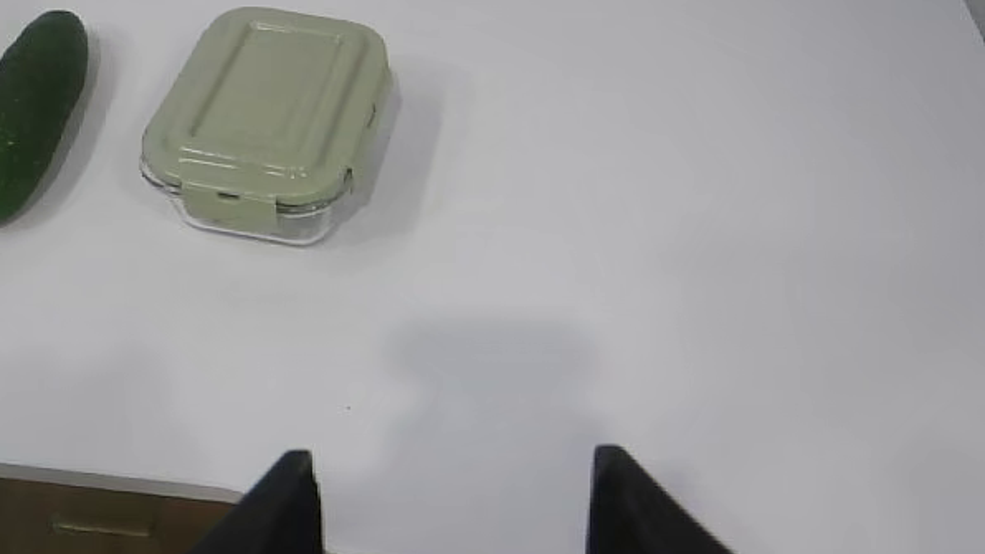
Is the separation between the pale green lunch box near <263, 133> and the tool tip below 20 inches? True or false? true
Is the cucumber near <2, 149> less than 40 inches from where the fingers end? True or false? true
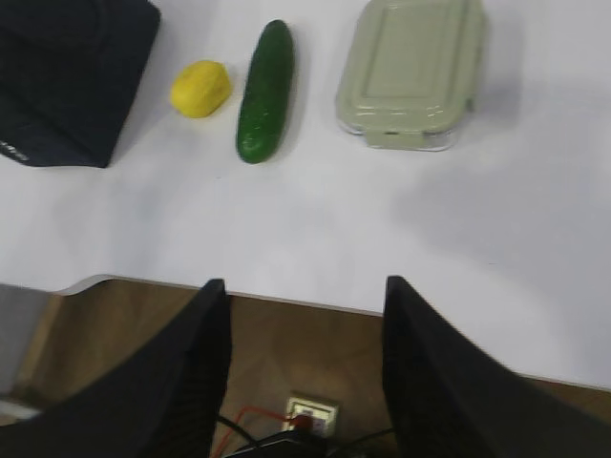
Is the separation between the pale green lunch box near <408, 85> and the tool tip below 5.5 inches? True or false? false
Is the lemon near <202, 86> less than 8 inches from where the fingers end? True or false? false
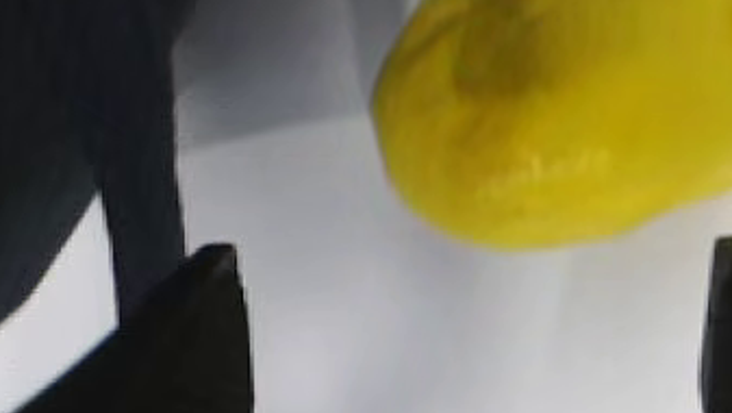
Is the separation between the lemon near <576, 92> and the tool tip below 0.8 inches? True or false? false
